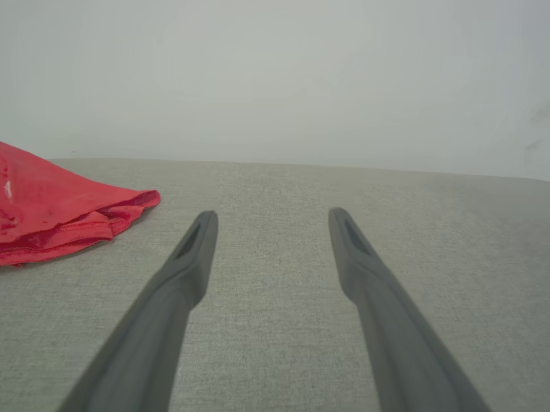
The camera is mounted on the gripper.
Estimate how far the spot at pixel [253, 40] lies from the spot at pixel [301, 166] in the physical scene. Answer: Approximately 277 millimeters
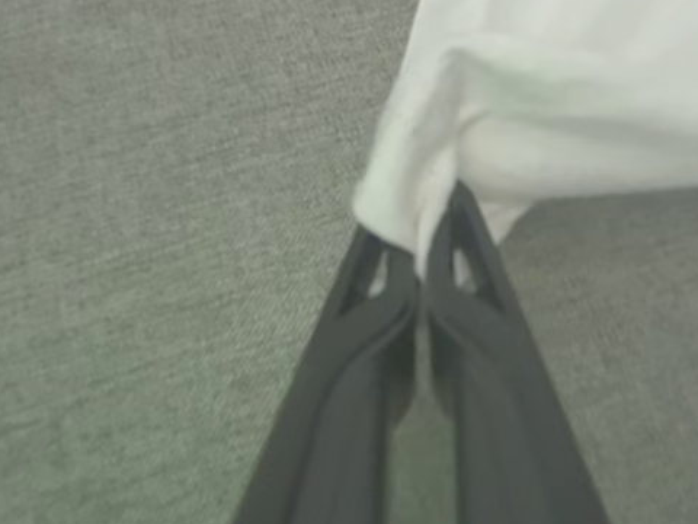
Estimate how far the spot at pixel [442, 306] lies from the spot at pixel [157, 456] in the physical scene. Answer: Approximately 72 millimeters
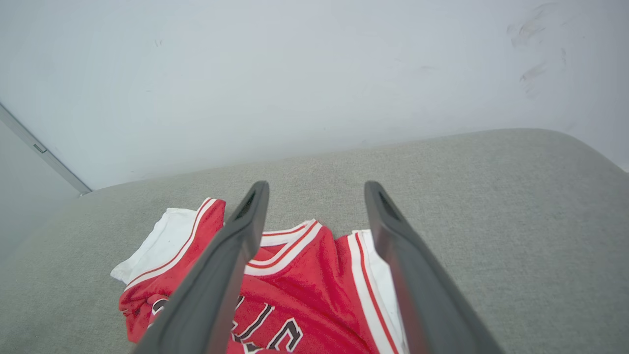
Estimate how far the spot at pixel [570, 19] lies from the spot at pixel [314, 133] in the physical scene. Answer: Approximately 541 millimeters
